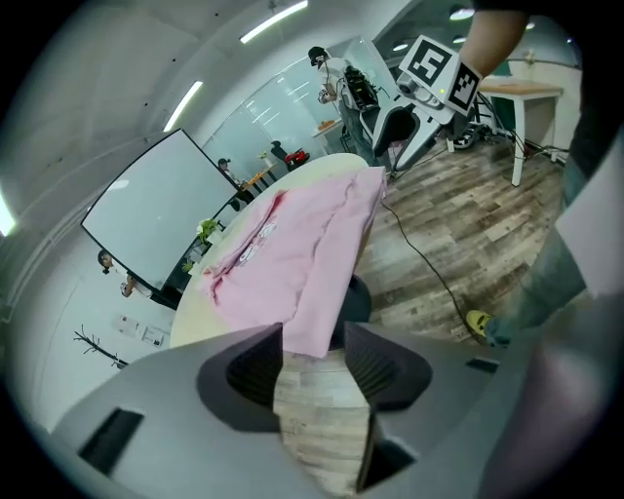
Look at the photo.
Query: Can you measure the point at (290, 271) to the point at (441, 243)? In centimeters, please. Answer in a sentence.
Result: The point at (290, 271) and the point at (441, 243) are 101.4 cm apart.
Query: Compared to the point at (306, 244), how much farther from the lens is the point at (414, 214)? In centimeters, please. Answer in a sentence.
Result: Seen from the camera, the point at (414, 214) lies further off than the point at (306, 244) by about 78.3 cm.
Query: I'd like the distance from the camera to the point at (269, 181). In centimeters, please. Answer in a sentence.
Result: Relative to the camera, the point at (269, 181) sits at a depth of 347.3 cm.
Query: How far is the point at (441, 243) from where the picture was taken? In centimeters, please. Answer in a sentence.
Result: The estimated depth of the point at (441, 243) from the camera is 76.1 cm.
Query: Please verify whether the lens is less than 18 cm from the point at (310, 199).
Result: No.
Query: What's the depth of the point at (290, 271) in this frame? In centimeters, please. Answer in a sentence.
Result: The depth of the point at (290, 271) is 20.8 cm.
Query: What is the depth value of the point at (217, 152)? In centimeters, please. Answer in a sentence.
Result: Measured from the camera, the point at (217, 152) is 304.6 cm away.
